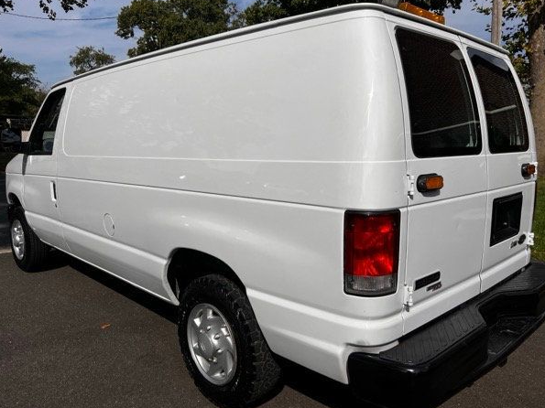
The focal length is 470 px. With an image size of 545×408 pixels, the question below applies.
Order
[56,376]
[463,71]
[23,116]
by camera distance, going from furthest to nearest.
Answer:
[23,116] → [56,376] → [463,71]

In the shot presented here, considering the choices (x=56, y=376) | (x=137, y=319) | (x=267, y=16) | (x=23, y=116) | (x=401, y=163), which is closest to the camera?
(x=401, y=163)

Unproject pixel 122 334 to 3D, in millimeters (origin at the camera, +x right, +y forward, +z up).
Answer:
(-1204, 3803, -1047)

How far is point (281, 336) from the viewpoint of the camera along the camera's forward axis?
2.38 metres

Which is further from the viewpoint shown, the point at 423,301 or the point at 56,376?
the point at 56,376

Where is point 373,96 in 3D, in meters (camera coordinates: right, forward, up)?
(0.43, 2.04, 0.46)

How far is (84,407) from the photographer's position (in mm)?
2823

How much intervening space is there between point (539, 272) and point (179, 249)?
2427 millimetres

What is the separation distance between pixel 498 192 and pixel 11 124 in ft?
152

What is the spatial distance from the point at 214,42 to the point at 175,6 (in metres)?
46.4

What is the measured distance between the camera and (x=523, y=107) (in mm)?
3371

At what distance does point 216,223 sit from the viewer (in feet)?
8.64

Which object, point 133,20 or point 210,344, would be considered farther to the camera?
point 133,20

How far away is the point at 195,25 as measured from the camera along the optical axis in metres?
40.8

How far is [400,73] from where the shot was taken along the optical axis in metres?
2.15

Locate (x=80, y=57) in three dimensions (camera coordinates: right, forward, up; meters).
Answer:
(-29.64, 73.29, 22.65)

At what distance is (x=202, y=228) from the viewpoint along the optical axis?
272 cm

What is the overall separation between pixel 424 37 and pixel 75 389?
293cm

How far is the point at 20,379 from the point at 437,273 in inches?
108

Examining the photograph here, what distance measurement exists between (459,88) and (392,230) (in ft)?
3.35

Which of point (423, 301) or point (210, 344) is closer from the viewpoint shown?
point (423, 301)

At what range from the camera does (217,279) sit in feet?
8.90

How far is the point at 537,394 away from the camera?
289 centimetres
